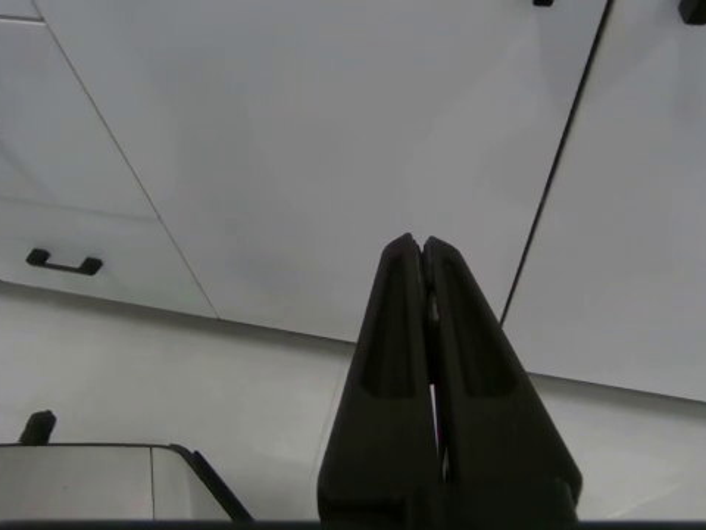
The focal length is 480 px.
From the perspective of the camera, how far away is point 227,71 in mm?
374

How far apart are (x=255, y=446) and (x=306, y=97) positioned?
1.726 feet

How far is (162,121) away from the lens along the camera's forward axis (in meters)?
0.435

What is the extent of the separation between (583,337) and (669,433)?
277 mm

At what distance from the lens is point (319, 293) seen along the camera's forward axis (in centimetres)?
59.9

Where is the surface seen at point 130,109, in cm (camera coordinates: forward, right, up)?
(43.2, -19.2, 13.4)

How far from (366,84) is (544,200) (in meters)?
0.176

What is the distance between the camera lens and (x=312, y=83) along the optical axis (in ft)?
1.190

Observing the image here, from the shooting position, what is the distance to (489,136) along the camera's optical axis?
36.0 centimetres

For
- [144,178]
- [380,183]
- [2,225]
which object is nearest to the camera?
[380,183]

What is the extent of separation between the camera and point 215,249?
1.898ft

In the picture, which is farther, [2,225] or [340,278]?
[2,225]

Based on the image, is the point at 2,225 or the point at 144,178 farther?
the point at 2,225

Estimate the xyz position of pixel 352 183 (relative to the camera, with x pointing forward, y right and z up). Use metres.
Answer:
(0.436, 0.000, 0.073)

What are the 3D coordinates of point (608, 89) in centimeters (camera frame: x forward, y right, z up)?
(30.9, 17.1, 11.7)

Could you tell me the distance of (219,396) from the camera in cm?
76.0

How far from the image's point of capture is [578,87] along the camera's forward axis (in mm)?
317

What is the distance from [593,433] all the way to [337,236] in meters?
0.486

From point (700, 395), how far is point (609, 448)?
0.477ft

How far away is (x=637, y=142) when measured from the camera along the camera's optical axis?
33.3 centimetres

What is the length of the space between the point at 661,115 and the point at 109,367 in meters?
0.823

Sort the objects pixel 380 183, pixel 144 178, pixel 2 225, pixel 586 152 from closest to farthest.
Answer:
pixel 586 152 < pixel 380 183 < pixel 144 178 < pixel 2 225
